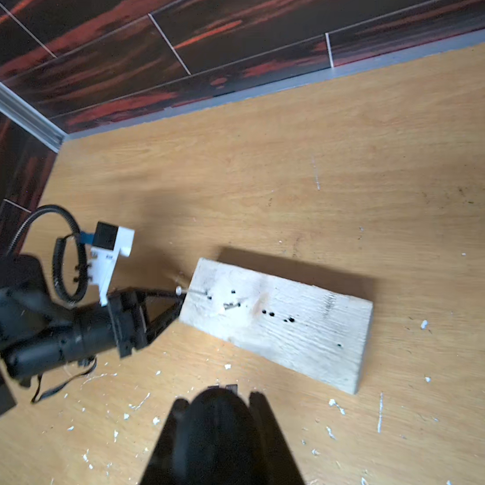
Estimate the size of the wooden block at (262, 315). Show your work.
True span: about 19.5 cm
Endpoints: (189, 291), (364, 348)
Span in pixels = sqrt((364 - 189)^2 + (348 - 291)^2) = 184 px
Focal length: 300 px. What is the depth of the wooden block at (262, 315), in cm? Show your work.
Distance = focal length * true span / span in pixels = 300 * 19.5 / 184 = 31.8 cm
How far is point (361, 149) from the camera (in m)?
0.367
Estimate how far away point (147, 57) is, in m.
0.498
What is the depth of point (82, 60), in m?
0.534
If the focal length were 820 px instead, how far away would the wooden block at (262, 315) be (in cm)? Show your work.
Distance = focal length * true span / span in pixels = 820 * 19.5 / 184 = 86.9 cm
